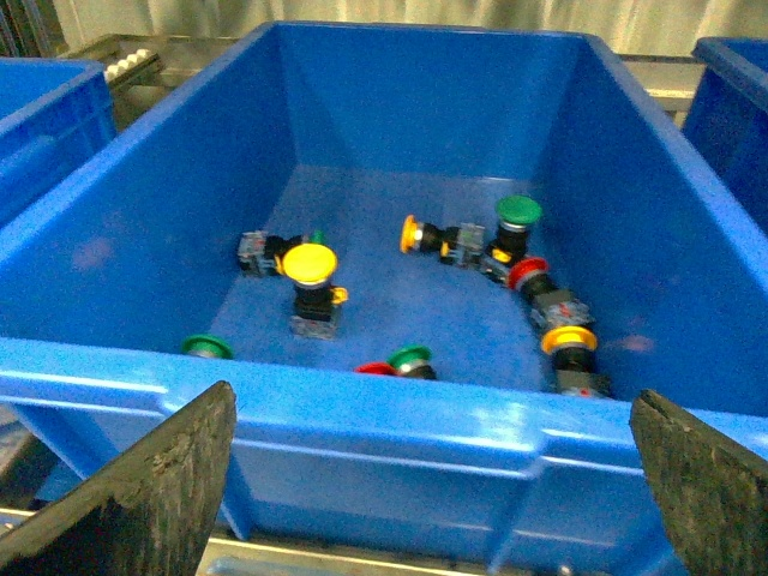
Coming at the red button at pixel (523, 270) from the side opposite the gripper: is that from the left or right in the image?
right

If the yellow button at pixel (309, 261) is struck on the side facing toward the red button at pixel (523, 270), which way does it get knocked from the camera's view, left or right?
left

